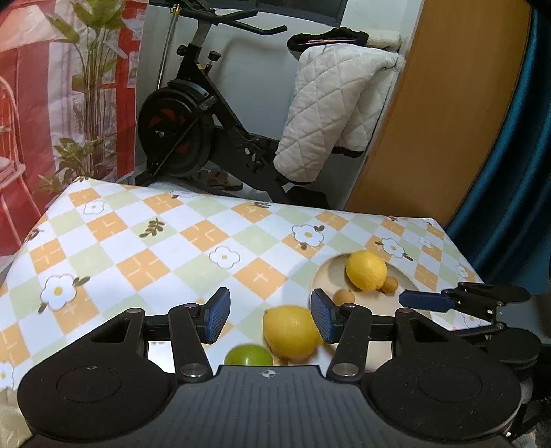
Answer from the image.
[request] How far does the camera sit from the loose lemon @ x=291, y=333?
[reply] 9.3 inches.
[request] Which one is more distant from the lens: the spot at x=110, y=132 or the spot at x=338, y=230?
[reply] The spot at x=110, y=132.
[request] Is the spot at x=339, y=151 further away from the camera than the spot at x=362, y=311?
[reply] Yep.
